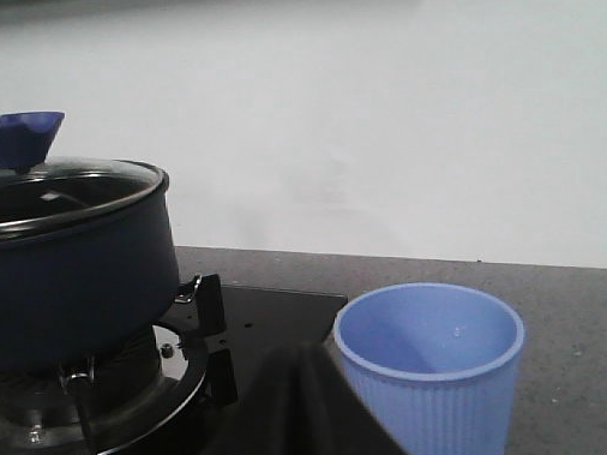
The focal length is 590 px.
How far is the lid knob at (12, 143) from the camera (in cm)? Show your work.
Real size ≈ 3.3 cm
Opposite edges: (10, 114), (14, 169)
Size in pixels = sqrt((14 - 10)^2 + (169 - 114)^2) = 55 px
Distance from the camera = focal length * real size / size in pixels = 590 * 3.3 / 55 = 35.4 cm
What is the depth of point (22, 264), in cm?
30.7
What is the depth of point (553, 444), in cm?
33.4
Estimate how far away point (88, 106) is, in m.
0.654
